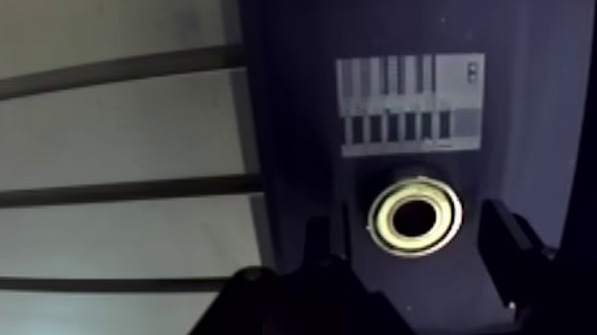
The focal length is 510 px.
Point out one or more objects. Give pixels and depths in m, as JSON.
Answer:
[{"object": "bearing", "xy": [415, 213], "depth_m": 0.177}, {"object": "pale label", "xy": [411, 103], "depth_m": 0.166}, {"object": "dark tray", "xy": [537, 75], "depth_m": 0.159}]

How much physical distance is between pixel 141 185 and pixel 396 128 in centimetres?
10.4

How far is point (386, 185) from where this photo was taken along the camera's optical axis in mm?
180

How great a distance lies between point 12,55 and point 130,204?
0.077 meters

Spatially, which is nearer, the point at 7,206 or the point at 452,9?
the point at 452,9

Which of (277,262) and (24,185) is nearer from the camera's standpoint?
(277,262)

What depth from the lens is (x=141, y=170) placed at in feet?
0.624

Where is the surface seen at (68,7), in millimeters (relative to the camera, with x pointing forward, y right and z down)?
(160, -82, -57)

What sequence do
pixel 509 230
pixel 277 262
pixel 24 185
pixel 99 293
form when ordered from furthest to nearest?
pixel 99 293, pixel 24 185, pixel 277 262, pixel 509 230

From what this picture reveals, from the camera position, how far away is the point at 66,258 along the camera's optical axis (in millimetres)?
214

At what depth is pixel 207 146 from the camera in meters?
0.184

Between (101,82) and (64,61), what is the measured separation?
1.7 centimetres

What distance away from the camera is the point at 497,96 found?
0.537 ft

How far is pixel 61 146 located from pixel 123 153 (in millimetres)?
28

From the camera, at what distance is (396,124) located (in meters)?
0.170

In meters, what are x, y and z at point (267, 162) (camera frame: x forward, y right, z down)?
(0.154, -0.010, -0.002)

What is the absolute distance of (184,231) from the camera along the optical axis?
0.669ft

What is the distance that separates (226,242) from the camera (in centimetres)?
20.5
